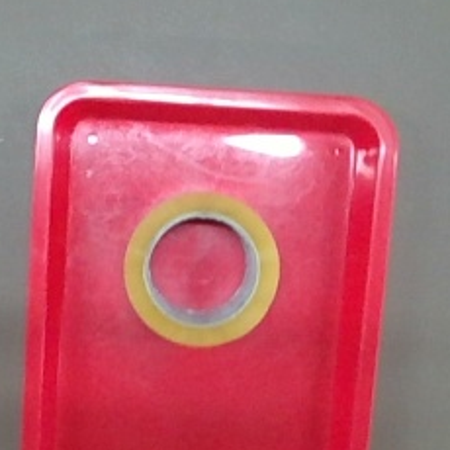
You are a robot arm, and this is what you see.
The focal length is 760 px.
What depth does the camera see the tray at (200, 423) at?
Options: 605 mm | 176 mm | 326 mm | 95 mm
605 mm
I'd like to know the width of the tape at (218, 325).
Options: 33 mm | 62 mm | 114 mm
114 mm
